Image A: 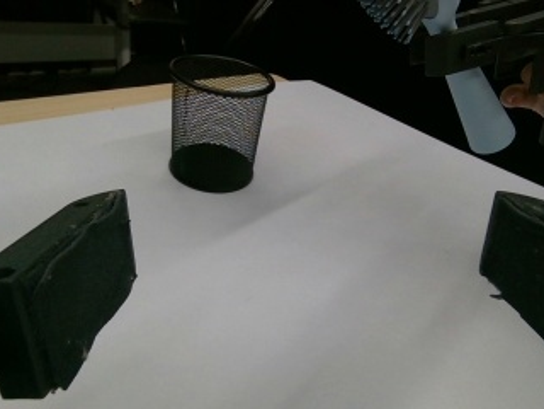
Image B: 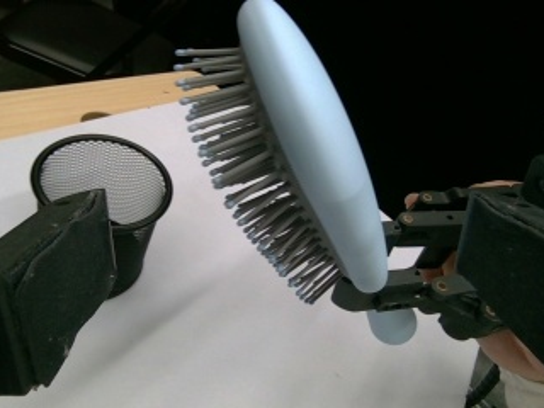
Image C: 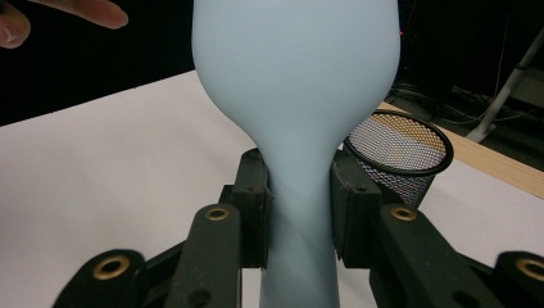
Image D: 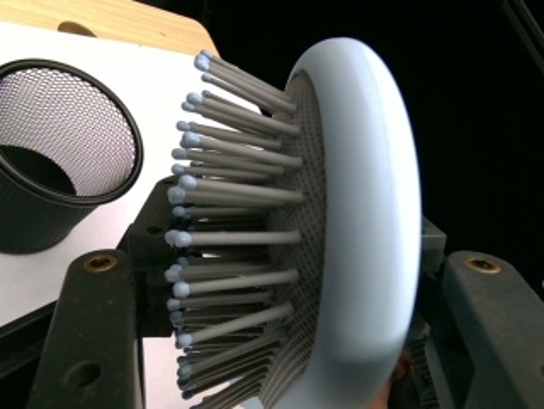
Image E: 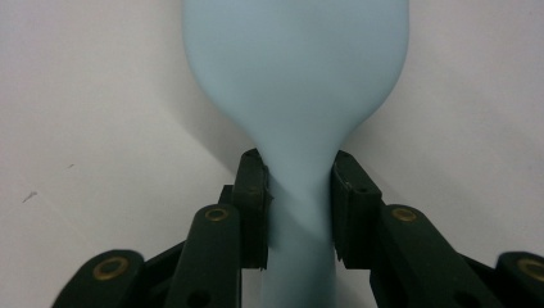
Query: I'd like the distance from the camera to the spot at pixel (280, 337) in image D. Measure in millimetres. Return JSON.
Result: {"estimate_mm": 79}
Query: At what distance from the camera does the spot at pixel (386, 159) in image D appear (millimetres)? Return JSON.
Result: {"estimate_mm": 64}
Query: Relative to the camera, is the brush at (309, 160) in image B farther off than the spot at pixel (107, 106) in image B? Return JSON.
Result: {"estimate": false}
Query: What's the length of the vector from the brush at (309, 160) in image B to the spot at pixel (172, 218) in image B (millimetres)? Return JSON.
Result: {"estimate_mm": 301}
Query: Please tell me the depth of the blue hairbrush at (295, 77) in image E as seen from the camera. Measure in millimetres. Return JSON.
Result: {"estimate_mm": 72}
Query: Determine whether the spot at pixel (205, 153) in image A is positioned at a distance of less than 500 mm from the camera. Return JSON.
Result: {"estimate": true}
